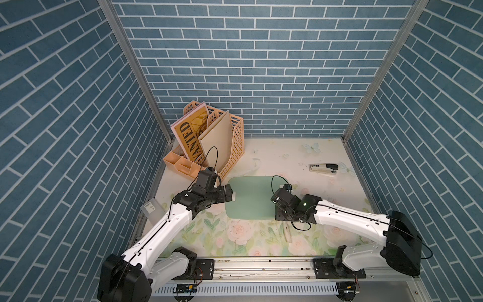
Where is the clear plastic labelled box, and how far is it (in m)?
(149, 209), 0.886 m
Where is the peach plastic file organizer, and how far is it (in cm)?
(193, 104), 104.8 cm
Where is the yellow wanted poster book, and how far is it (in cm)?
(187, 129), 92.4 cm
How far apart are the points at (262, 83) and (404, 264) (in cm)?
87.9
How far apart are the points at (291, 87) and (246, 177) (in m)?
0.55
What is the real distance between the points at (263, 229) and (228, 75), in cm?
77.3
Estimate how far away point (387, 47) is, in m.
0.85
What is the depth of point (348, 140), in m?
1.26
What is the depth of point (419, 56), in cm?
73.2
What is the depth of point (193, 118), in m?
0.94
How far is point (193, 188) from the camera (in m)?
0.62
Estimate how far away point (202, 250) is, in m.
0.80
